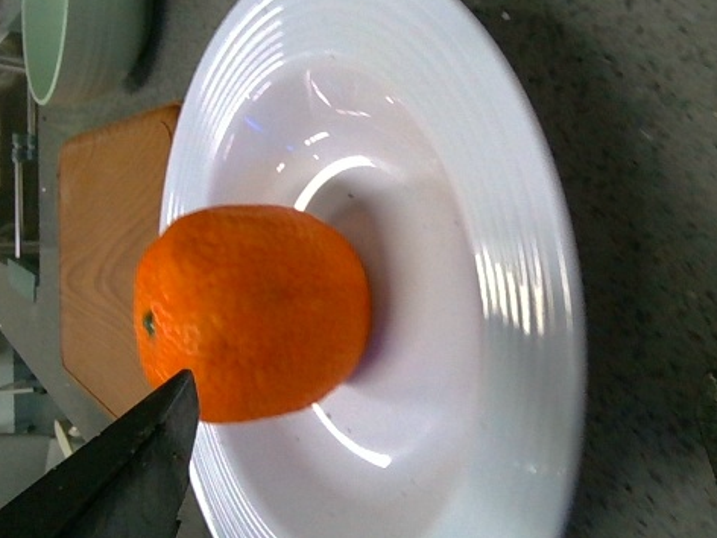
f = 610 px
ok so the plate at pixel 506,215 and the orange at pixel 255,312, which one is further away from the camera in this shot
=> the orange
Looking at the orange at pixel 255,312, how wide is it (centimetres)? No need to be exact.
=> around 7 centimetres
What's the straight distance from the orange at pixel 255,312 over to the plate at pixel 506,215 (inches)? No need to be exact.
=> around 3 inches
